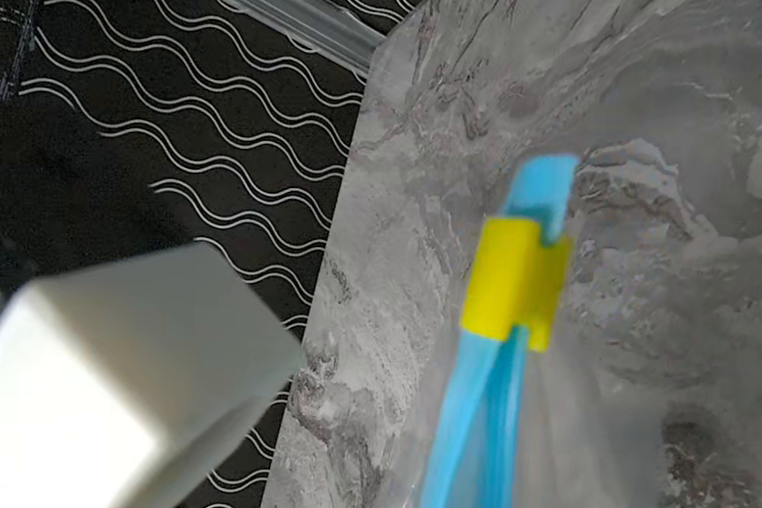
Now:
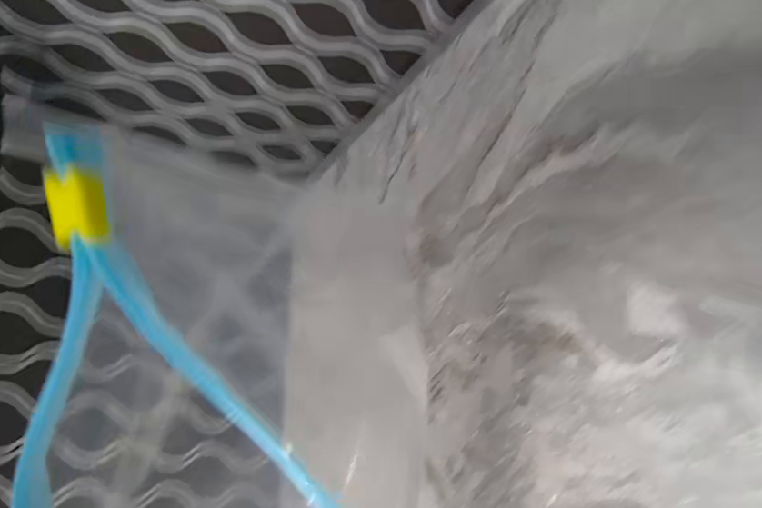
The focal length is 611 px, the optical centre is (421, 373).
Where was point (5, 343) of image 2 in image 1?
hidden
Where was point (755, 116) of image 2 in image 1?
out of view
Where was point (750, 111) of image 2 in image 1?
out of view
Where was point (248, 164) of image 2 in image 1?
out of view
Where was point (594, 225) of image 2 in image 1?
[728, 63]
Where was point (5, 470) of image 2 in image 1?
hidden
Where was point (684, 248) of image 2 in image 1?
out of view
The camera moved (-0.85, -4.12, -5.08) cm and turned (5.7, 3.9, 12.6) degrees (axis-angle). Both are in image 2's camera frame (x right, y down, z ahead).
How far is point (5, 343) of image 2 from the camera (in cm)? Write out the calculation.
Same point in image 1: hidden, so can't triangulate
Estimated depth ≈ 58.6 cm
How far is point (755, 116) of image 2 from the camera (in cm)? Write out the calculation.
Same point in image 1: out of view, so can't triangulate
Estimated depth ≈ 23.8 cm
